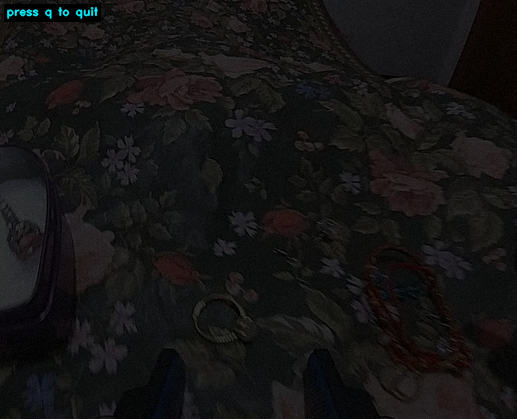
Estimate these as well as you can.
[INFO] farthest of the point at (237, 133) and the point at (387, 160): the point at (387, 160)
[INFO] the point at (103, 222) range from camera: 16 centimetres
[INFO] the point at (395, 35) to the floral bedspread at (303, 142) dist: 199 centimetres
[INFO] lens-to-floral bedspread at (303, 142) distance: 21 centimetres
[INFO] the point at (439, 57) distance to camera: 196 centimetres
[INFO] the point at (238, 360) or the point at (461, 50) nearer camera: the point at (238, 360)
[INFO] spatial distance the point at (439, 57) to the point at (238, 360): 245 centimetres
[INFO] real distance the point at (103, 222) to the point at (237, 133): 9 centimetres
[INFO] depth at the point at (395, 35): 176 centimetres
